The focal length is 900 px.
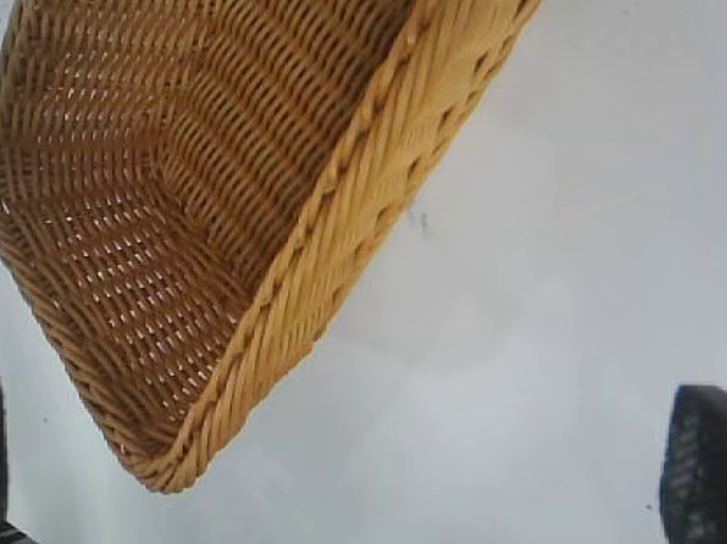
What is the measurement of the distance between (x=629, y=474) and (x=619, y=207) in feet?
0.287

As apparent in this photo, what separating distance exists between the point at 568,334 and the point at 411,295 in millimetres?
66

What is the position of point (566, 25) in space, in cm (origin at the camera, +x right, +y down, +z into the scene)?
(6.4, -7.8, 27.7)

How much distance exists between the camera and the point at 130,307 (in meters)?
0.382

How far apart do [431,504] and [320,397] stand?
0.066 m

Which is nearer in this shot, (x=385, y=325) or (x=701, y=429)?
(x=701, y=429)

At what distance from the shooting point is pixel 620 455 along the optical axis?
29.6cm

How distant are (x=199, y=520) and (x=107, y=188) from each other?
0.588ft

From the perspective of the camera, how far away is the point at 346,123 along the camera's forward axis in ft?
1.125

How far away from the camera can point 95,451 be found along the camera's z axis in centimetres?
52.7

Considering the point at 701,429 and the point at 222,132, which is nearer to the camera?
the point at 701,429

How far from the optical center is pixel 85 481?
0.541 metres

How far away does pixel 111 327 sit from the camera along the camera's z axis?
1.221 ft

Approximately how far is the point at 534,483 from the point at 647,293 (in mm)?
85

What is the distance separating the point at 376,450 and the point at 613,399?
11.2 cm

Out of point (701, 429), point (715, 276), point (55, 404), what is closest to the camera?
point (701, 429)

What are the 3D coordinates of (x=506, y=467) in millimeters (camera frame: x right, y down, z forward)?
(52, 70, 327)

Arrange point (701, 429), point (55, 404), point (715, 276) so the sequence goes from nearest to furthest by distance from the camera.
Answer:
point (701, 429) < point (715, 276) < point (55, 404)

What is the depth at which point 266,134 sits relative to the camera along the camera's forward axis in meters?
0.373

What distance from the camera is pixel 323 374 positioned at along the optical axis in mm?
382

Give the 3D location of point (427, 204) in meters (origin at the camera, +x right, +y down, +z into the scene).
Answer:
(0.024, -0.025, 0.327)

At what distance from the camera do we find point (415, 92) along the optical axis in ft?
0.765
